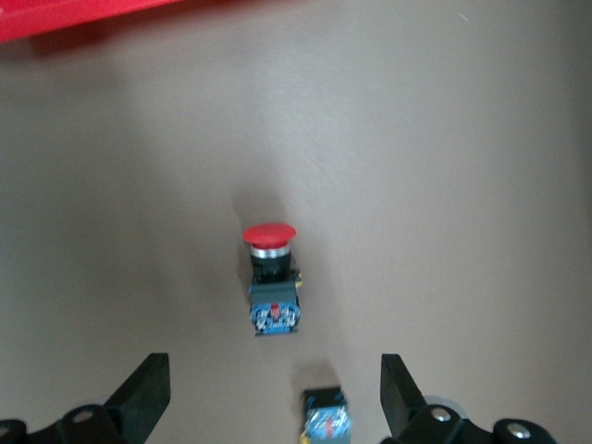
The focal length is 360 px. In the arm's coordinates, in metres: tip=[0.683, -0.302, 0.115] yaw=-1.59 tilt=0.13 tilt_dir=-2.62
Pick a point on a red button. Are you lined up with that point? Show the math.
Red button: pixel (272, 277)
Going straight down, the gripper lands at: (275, 288)
Offset right in the image ≈ -0.002 m
Offset up in the image ≈ 0.007 m
Image right, in the arm's axes = (cos(yaw), sin(yaw)) = (cos(-1.59), sin(-1.59)) = (-0.019, -1.000)
Image up, in the arm's axes = (-sin(yaw), cos(yaw)) = (1.000, -0.019)
Move = offset right · image right + offset up · image up = -0.002 · (-0.019, -1.000) + 0.007 · (1.000, -0.019) = (0.007, 0.002) m
New position = tip + move = (0.683, -0.302) + (0.007, 0.002) = (0.690, -0.300) m
Distance to move = √(0.007² + 0.002²) = 0.007 m
Lined up (within 0.02 m)? 0.007 < 0.02, so yes
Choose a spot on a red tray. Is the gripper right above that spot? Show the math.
Red tray: pixel (74, 17)
Going straight down, the gripper lands at: (275, 288)
Offset right in the image ≈ -0.116 m
Offset up in the image ≈ 0.179 m
Image right, in the arm's axes = (cos(yaw), sin(yaw)) = (cos(-1.59), sin(-1.59)) = (-0.019, -1.000)
Image up, in the arm's axes = (-sin(yaw), cos(yaw)) = (1.000, -0.019)
Move = offset right · image right + offset up · image up = -0.116 · (-0.019, -1.000) + 0.179 · (1.000, -0.019) = (0.181, 0.113) m
New position = tip + move = (0.683, -0.302) + (0.181, 0.113) = (0.864, -0.189) m
Distance to move = √(0.181² + 0.113²) = 0.213 m
Lined up (within 0.02 m)? 0.213 ≥ 0.02, so no
